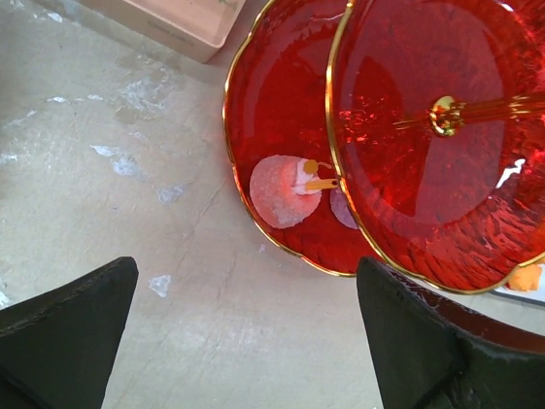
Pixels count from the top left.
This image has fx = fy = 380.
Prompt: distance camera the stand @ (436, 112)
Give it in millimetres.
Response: 214 millimetres or so.

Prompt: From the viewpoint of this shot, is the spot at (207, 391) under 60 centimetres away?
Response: Yes

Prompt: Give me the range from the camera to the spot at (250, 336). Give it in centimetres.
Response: It's roughly 31.7 centimetres from the lens.

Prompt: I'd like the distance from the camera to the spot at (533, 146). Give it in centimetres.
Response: Its depth is about 23.2 centimetres.

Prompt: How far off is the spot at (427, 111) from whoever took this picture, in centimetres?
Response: Estimated at 21.2 centimetres.

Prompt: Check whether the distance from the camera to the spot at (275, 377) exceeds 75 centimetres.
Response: No

